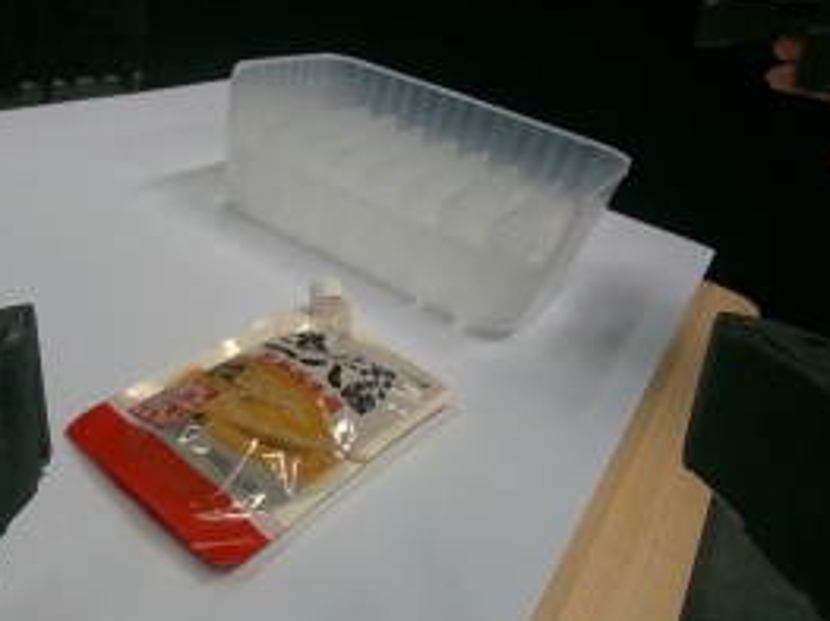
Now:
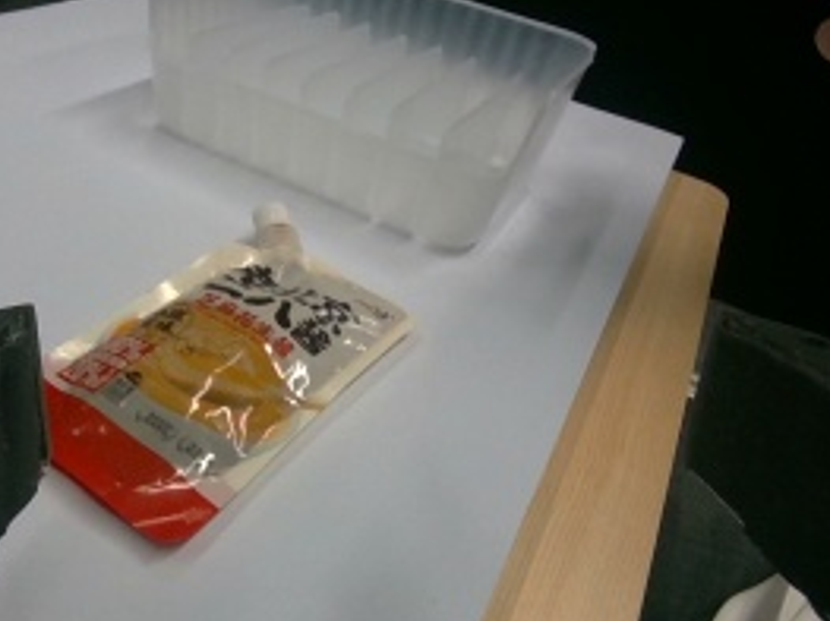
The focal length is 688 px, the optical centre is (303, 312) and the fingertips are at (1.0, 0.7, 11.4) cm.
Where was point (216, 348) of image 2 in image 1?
[272, 399]
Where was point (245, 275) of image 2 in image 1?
[300, 339]
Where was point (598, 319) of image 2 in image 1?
[627, 408]
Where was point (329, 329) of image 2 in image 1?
[375, 393]
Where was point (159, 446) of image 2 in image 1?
[219, 479]
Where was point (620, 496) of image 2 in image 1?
[644, 575]
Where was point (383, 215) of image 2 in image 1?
[427, 299]
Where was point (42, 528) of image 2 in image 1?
[109, 542]
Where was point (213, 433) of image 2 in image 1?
[267, 473]
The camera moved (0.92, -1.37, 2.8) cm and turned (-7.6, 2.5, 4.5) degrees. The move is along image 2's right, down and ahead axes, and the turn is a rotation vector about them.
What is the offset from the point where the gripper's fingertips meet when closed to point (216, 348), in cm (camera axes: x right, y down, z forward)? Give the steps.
In image 1: (272, 399)
Lens distortion: small
Without the rotation = (272, 399) rotated by (7.6, -2.5, -4.5) degrees = (246, 311)
Disparity in y = 311 − 348 = -37 px
Pixels from centre = 311 − 312 = -1 px
Depth = (focal length × move down − pixels from centre × move ahead) / disparity = (688 × (-1.37) − (-1) × 2.8) / (-37) = (-942.56 − (-2.8)) / (-37) = -939.76 / (-37) = 25.4 cm
Right of the camera = (x − centre x) × depth / focal length = (216 − 303) × 25.4 / 688 = -3.2 cm
Down from the camera = (y − centre y) × depth / focal length = (348 − 312) × 25.4 / 688 = 1.3 cm
From the fingertips = (right, down, depth) − fingertips = (-3.2, 1.3, 25.4) − (1.0, 0.7, 11.4) = (-4.2, 0.6, 14.0) cm
If I closed now, would that point be between the fingertips? no
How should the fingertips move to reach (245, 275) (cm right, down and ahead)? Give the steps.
In image 1: (300, 339)
Lens distortion: small
Without the rotation = (300, 339) rotated by (7.6, -2.5, -4.5) degrees = (268, 249)
Disparity in y = 249 − 275 = -26 px
Pixels from centre = 249 − 312 = -63 px
Depth = (focal length × move down − pixels from centre × move ahead) / disparity = (688 × (-1.37) − (-63) × 2.8) / (-26) = (-942.56 − (-176.4)) / (-26) = -766.16 / (-26) = 29.5 cm
Right of the camera = (x − centre x) × depth / focal length = (245 − 303) × 29.5 / 688 = -2.5 cm
Down from the camera = (y − centre y) × depth / focal length = (275 − 312) × 29.5 / 688 = -1.6 cm
From the fingertips = (right, down, depth) − fingertips = (-2.5, -1.6, 29.5) − (1.0, 0.7, 11.4) = (-3.5, -2.3, 18.1) cm
If I closed now, would that point be between the fingertips? no
